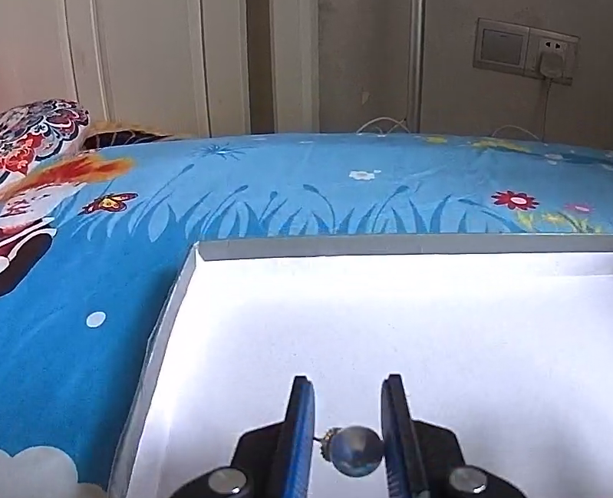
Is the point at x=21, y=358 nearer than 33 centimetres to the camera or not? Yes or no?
Yes
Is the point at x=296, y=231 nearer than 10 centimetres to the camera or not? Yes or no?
No
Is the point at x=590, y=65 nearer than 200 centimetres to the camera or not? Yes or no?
Yes
